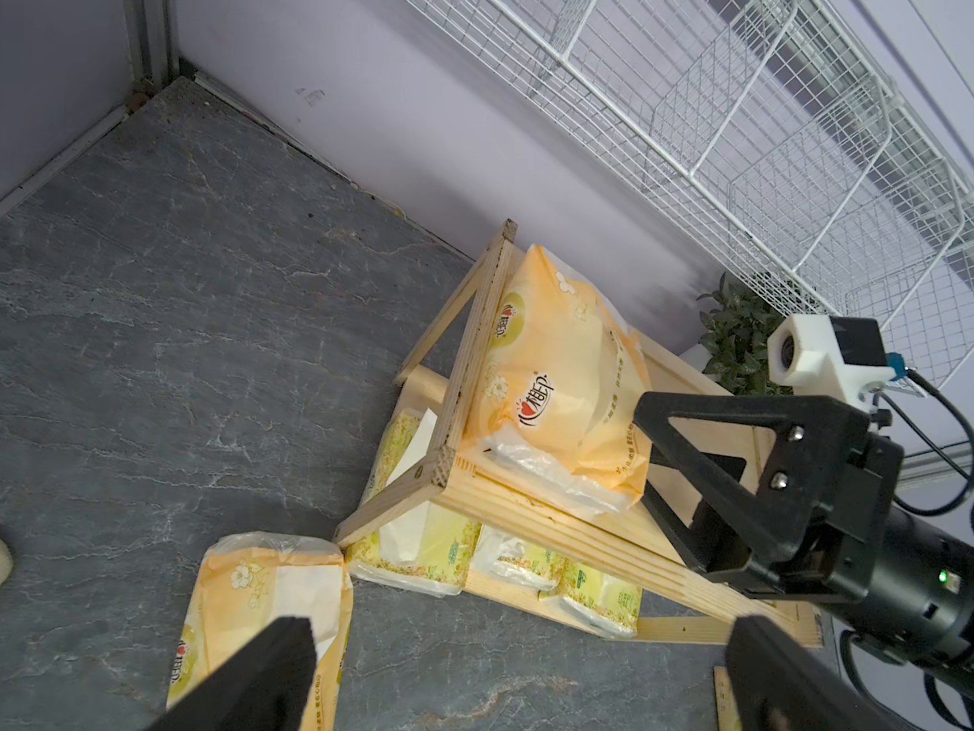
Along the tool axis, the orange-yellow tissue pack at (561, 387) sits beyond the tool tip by 13.9 cm.
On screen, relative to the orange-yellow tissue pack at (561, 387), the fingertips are lower.
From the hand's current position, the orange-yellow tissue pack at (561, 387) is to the right.
